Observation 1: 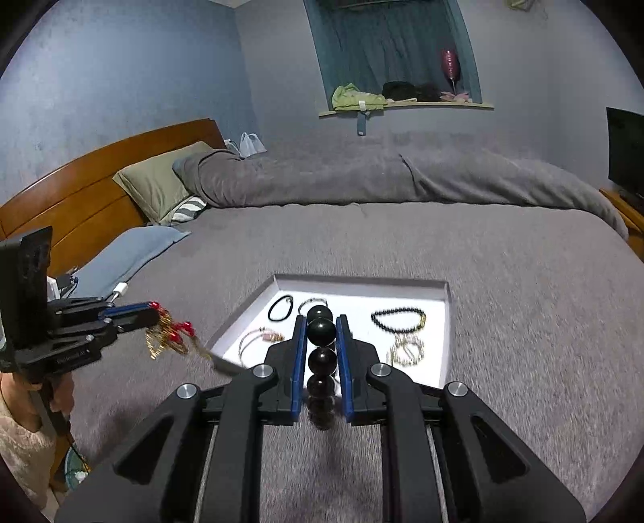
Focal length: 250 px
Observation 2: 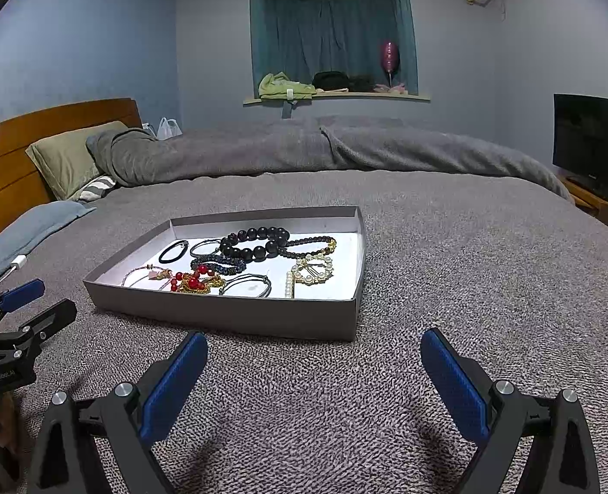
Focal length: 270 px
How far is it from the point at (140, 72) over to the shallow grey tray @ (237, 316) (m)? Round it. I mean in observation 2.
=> Just about 2.3 metres.
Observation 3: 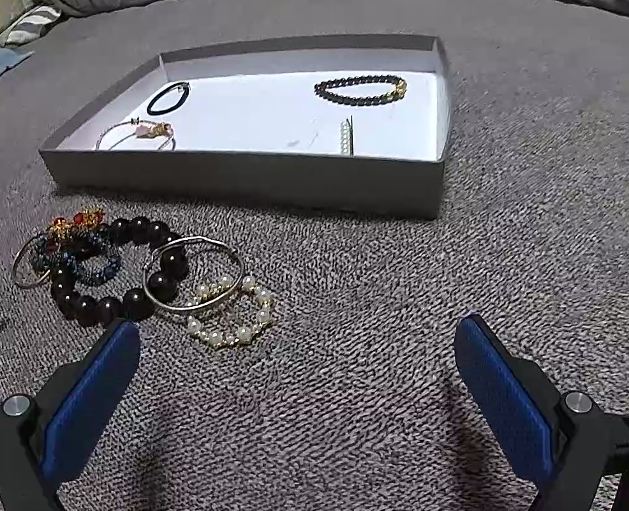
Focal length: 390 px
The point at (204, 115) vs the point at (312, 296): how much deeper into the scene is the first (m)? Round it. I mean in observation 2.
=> 2.0 metres.
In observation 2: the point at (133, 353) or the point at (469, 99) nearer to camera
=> The point at (133, 353) sits closer.
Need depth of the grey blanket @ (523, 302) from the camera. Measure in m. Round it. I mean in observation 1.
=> Maybe 0.3 metres.
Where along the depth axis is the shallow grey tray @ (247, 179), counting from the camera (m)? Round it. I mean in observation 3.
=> Around 0.2 metres.
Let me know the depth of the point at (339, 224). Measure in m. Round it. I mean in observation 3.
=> Around 0.2 metres.
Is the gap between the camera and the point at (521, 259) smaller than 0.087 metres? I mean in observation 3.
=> no
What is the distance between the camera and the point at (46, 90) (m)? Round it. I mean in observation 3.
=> 0.5 metres or so.
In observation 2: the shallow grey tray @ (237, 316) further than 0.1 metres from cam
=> yes
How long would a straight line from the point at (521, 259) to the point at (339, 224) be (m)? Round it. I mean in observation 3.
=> ~0.1 metres
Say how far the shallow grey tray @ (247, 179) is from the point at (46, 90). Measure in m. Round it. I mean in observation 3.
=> They're about 0.5 metres apart.
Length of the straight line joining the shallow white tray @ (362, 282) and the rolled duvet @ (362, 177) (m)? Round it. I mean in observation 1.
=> 0.5 metres or so.
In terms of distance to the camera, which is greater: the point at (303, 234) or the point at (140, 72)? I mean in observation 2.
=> The farther one is the point at (140, 72).
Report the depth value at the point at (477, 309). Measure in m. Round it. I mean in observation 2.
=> 0.2 metres from the camera.
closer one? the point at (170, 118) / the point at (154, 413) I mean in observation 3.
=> Pretty sure it's the point at (154, 413).
